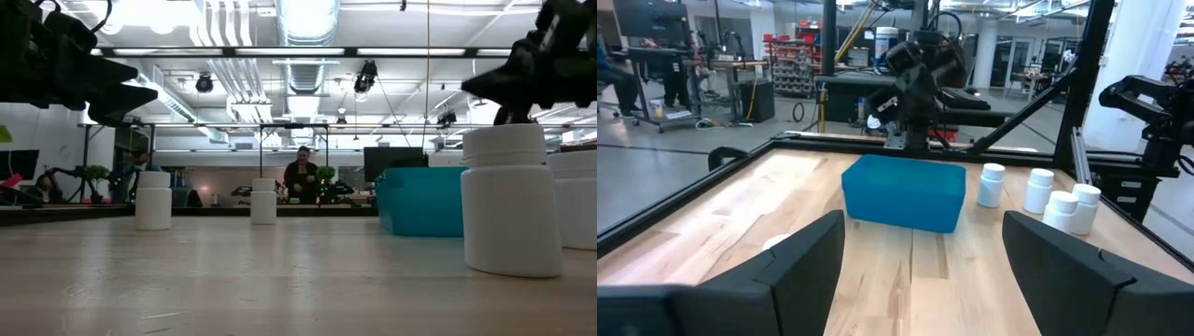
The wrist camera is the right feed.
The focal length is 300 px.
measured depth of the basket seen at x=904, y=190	0.4 m.
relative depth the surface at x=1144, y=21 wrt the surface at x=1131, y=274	2.7 m.
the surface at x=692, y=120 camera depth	3.5 m.
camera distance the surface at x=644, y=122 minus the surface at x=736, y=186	2.8 m.
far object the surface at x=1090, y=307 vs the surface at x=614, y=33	The surface at x=614, y=33.
